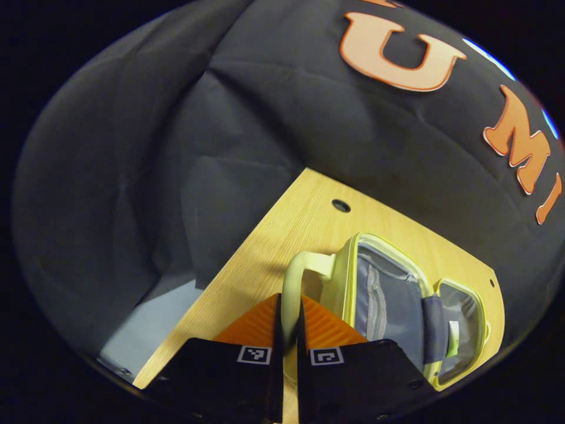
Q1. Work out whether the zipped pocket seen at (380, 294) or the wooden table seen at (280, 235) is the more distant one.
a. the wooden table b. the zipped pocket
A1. a

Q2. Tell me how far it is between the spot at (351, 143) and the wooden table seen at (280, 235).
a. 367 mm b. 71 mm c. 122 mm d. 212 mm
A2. a

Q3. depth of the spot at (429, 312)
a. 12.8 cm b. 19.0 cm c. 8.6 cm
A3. b

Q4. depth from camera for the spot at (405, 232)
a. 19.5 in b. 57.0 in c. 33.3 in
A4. a

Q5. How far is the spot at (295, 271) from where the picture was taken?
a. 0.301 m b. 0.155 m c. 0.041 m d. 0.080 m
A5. b

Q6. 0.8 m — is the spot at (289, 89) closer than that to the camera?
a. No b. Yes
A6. b

